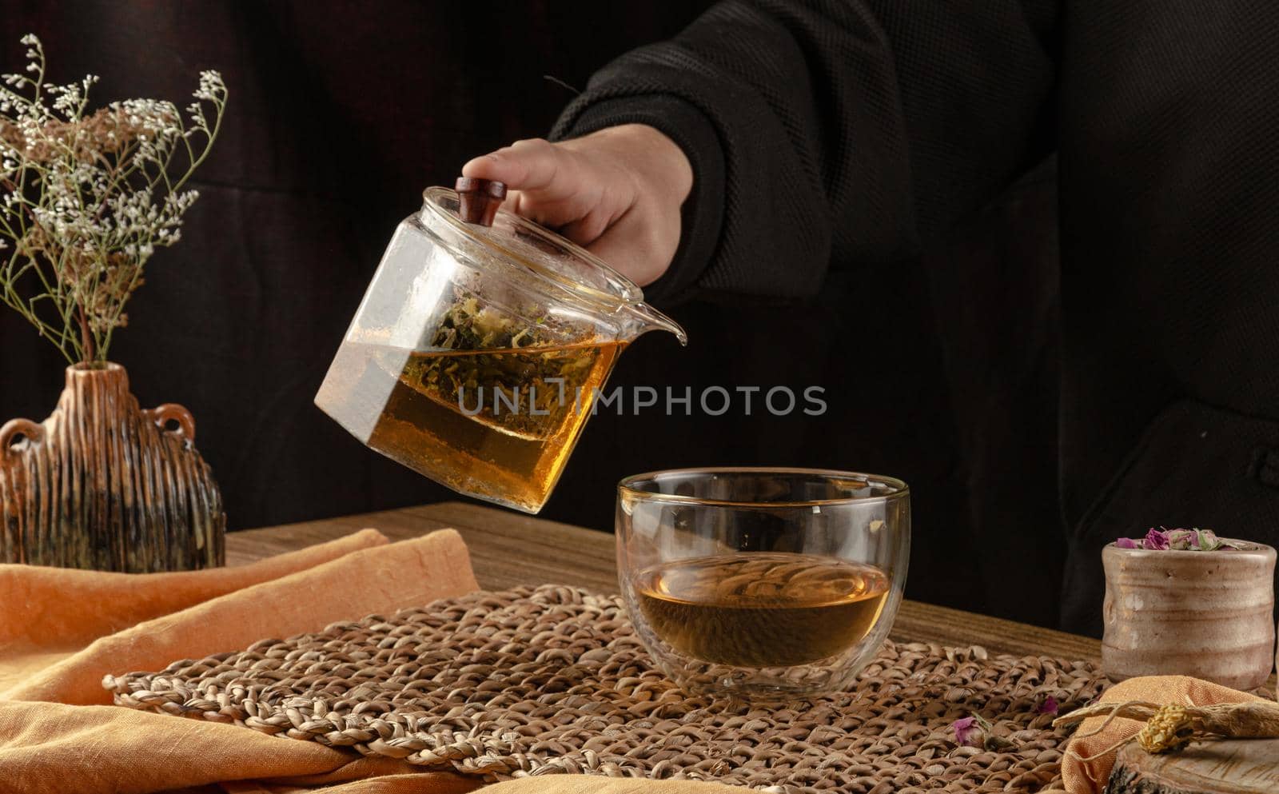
Based on this photo, what's the distance between the teapot glass lid @ (530, 245) and the glass teapot @ (483, 347)? Give it in cm.
5.8 cm
what depth is the point at (1177, 172) at
Give it in cm.
109.8 cm
Report the depth value at the teapot glass lid. Give it in cm.
77.3 cm
Depth-wise, the point at (1261, 497) or the double-walled glass cup: which comes first?
the double-walled glass cup
